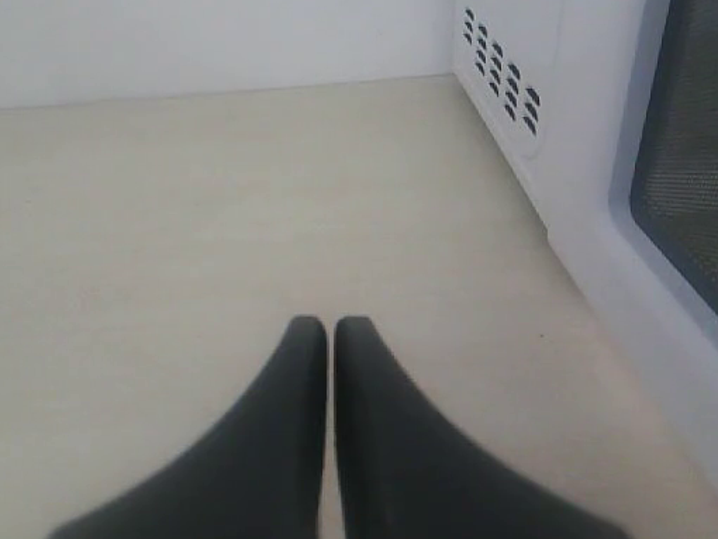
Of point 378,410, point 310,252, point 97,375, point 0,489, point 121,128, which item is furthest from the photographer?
point 121,128

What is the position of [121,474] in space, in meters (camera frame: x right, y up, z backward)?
(-0.107, -0.092, -0.321)

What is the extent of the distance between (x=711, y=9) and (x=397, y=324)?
0.213 metres

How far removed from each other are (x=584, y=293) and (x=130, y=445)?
9.97 inches

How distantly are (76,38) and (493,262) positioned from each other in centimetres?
41.3

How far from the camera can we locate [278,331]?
389 millimetres

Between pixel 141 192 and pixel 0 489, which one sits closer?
pixel 0 489

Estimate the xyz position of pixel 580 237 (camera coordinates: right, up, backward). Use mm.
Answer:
(124, 19, -394)

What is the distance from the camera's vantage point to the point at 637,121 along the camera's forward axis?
1.077 ft

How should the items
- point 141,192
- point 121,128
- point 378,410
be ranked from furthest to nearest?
point 121,128 > point 141,192 > point 378,410

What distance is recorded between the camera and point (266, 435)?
0.077 m

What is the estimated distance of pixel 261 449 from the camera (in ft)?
0.243

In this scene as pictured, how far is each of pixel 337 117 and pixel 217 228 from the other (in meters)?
0.181

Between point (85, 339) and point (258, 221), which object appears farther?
point (258, 221)

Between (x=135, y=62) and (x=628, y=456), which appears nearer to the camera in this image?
(x=628, y=456)

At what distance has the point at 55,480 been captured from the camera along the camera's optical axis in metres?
0.320

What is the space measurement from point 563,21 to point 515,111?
0.103 meters

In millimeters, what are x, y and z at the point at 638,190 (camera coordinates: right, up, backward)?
(136, 39, -342)

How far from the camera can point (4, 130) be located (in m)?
0.600

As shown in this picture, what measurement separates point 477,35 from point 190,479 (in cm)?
52.4

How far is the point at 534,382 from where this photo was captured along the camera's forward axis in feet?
1.168

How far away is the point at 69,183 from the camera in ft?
1.718

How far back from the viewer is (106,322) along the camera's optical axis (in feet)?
1.309
